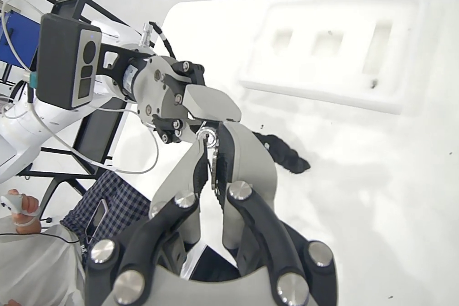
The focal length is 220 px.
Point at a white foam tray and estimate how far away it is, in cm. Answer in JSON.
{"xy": [335, 57], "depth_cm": 38.8}
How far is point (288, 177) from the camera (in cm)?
42.4
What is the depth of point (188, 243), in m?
0.087
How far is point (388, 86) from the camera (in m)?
0.331
